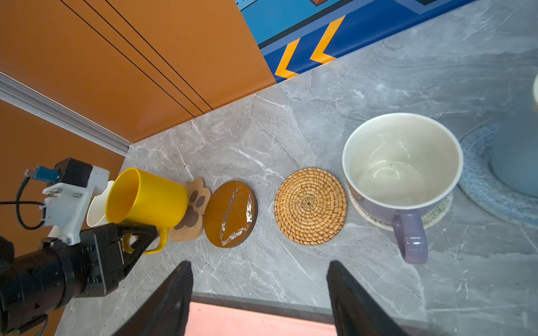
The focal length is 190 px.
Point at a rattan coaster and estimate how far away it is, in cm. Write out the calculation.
Pixel: (311, 201)
Edges: (308, 244), (312, 168)
Size in pixels = sqrt((312 - 308)**2 + (244 - 168)**2) = 76 px
True size ~ 10.4 cm
Distance from the camera = focal length * true size / size in pixels = 190 * 10.4 / 76 = 26.0 cm
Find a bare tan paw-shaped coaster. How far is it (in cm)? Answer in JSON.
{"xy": [187, 230], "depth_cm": 36.6}
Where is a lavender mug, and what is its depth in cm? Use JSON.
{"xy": [402, 156], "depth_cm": 21.7}
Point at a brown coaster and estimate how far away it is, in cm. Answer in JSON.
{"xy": [232, 207], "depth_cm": 33.1}
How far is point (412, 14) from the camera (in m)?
0.33
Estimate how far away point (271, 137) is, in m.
0.37
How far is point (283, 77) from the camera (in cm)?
44.8
